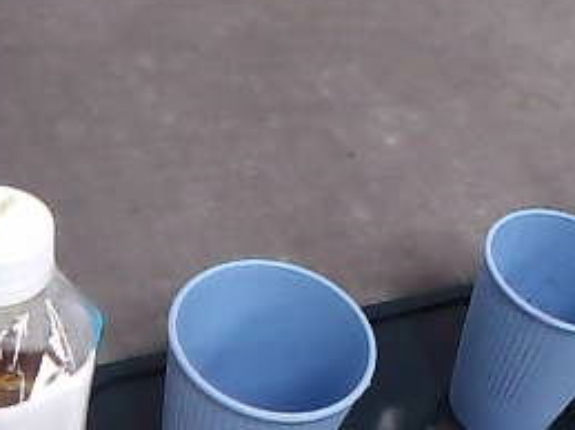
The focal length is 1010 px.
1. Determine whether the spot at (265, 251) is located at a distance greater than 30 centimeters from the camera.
yes
